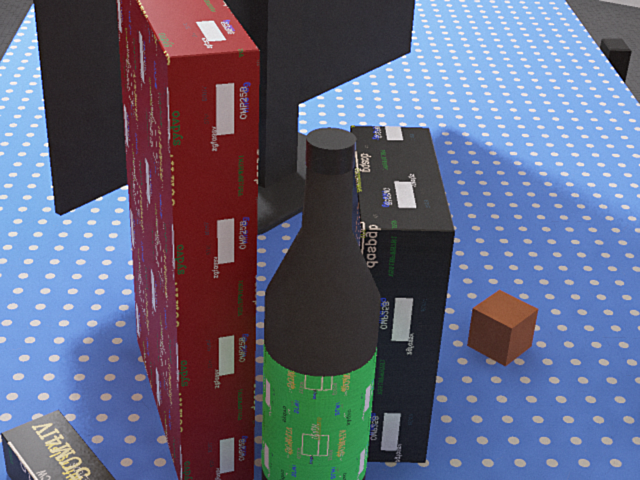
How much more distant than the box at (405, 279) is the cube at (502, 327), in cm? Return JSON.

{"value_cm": 18.6}

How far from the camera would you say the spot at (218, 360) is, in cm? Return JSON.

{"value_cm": 73.1}

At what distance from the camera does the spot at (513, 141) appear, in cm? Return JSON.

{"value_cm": 132.3}

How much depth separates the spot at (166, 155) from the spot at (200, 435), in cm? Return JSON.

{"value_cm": 10.9}

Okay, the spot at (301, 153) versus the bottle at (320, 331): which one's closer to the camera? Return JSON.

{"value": "bottle at (320, 331)"}

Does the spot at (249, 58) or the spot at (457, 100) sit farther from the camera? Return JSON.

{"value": "spot at (457, 100)"}

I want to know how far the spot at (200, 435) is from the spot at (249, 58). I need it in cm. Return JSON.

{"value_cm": 28.9}

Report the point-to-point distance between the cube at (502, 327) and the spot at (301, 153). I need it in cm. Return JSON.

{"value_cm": 41.5}

